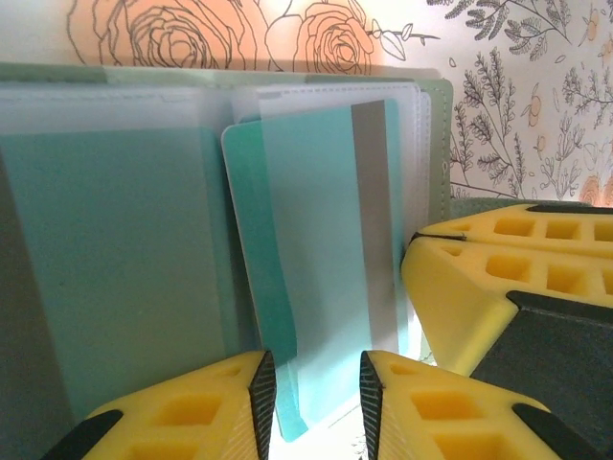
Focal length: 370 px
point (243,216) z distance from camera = 3.1 inches.
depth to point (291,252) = 3.5 inches.
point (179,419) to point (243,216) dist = 1.6 inches.
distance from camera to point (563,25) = 6.8 inches.
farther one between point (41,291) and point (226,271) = Point (226,271).
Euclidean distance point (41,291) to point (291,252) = 1.9 inches.
